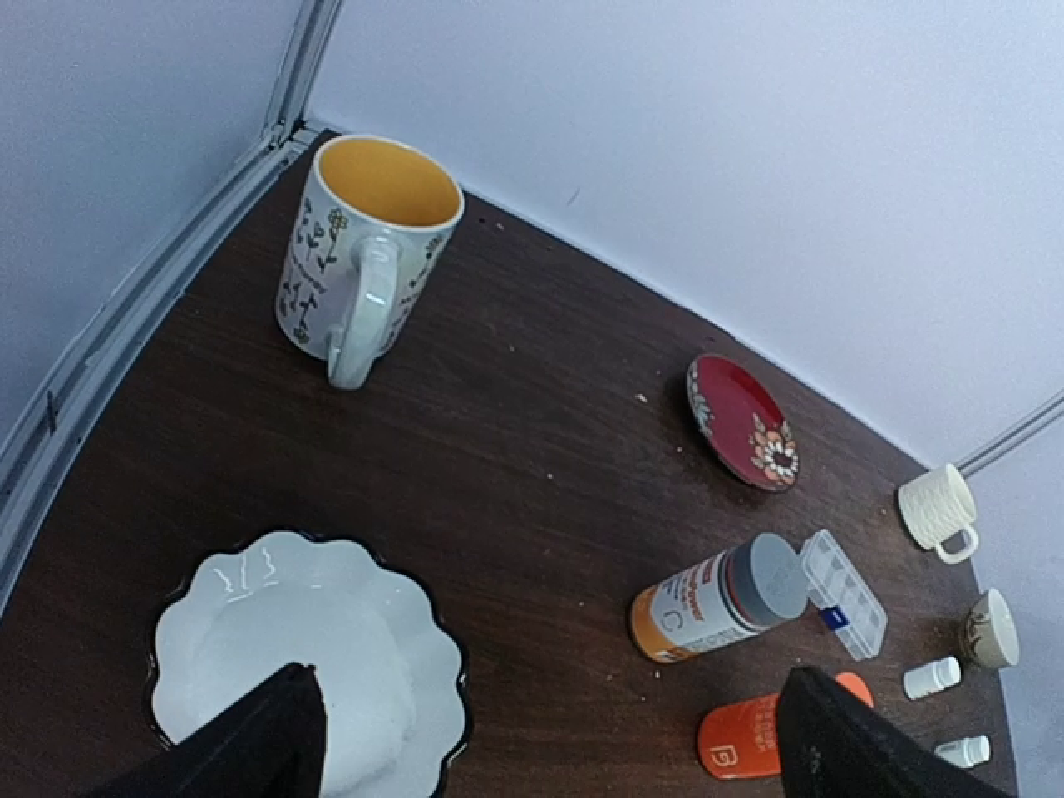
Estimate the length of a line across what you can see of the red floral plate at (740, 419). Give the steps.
Real size ≈ 15.2 cm
Edge pixels: (699, 358), (785, 487)
Size in pixels = sqrt((785 - 699)^2 + (487 - 358)^2) = 155 px
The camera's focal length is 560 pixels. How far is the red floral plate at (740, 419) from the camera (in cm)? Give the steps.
Depth = focal length * real size / size in pixels = 560 * 15.2 / 155 = 54.9 cm
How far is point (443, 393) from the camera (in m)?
0.37
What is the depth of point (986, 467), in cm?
83.1
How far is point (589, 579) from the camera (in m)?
0.35
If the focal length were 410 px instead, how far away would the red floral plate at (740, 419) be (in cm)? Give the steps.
Depth = focal length * real size / size in pixels = 410 * 15.2 / 155 = 40.2 cm
